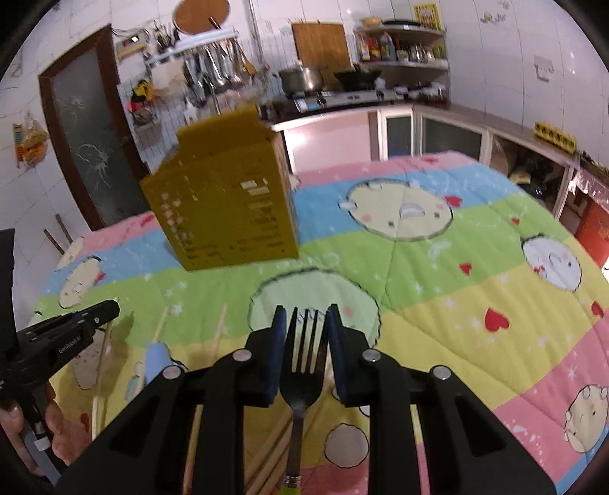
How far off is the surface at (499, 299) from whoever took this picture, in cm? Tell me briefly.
15.9 cm.
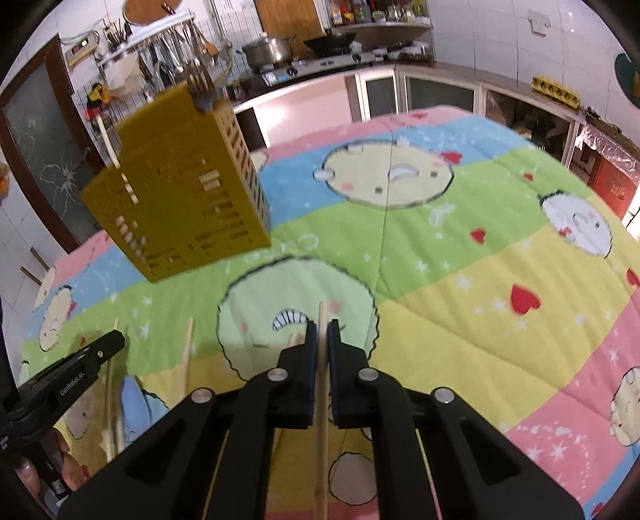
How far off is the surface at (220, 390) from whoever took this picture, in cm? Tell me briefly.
14.1 cm.
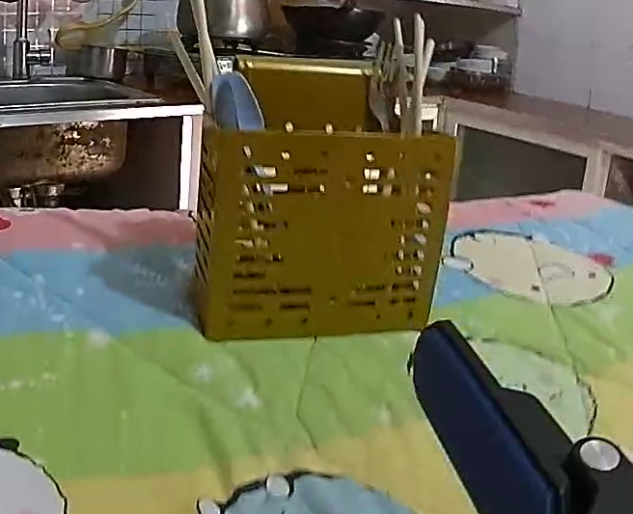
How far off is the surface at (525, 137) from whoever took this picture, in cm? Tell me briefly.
161.4 cm.
